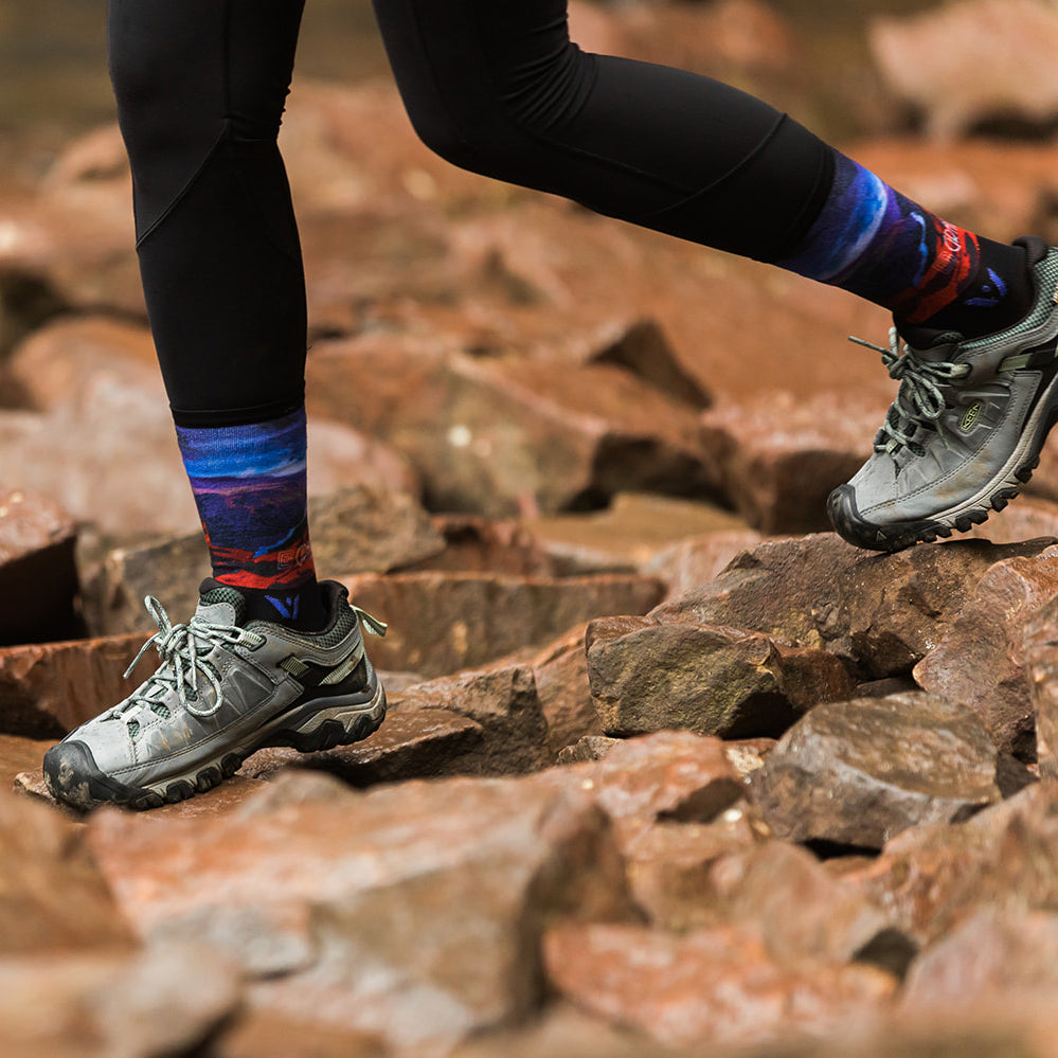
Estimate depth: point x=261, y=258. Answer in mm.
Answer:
around 1474 mm
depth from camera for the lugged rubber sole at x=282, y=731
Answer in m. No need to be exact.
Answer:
around 1.58 m
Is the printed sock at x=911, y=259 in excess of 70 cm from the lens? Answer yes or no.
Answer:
yes
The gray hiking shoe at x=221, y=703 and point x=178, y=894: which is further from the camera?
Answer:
the gray hiking shoe at x=221, y=703
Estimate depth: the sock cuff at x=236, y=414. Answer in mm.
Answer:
around 1492 mm
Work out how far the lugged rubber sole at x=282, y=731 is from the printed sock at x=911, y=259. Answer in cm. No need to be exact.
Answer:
around 59 cm
